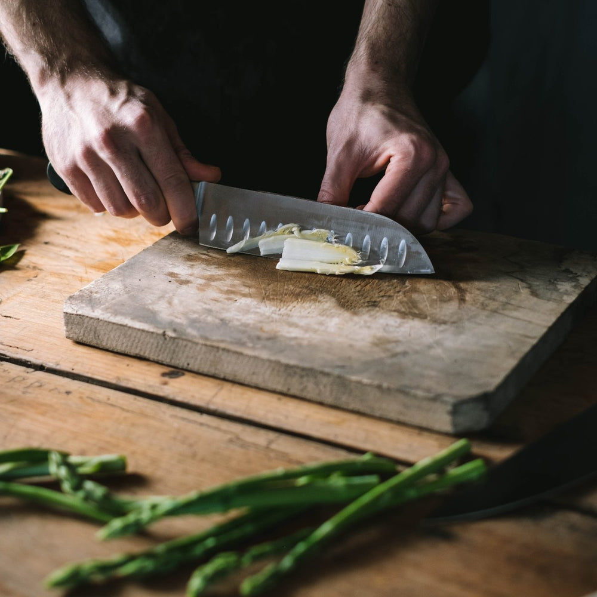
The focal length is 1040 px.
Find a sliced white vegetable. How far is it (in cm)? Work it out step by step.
Location: (326, 267)
Opposite edges: (276, 264), (379, 269)
Size in the image = sqrt((379 - 276)^2 + (269 - 264)^2) = 103 px
Physical size: about 7.6 cm
Depth = focal length * physical size / size in the image = 1040 * 7.6 / 103 = 76.7 cm
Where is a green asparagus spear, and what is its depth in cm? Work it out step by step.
Location: (246, 494)
Opposite edges: (100, 530), (391, 461)
Size in the image = sqrt((391 - 100)^2 + (530 - 461)^2) = 299 px
Physical size: about 15.7 cm
Depth = focal length * physical size / size in the image = 1040 * 15.7 / 299 = 54.6 cm
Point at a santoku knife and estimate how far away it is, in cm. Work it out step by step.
Location: (307, 214)
Opposite edges: (47, 172), (426, 253)
Size in the image = sqrt((426 - 47)^2 + (253 - 172)^2) = 388 px
Physical size: about 29.1 cm
Depth = focal length * physical size / size in the image = 1040 * 29.1 / 388 = 78.0 cm
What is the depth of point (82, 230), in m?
0.87
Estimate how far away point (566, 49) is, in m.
1.10
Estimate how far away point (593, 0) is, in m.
1.07
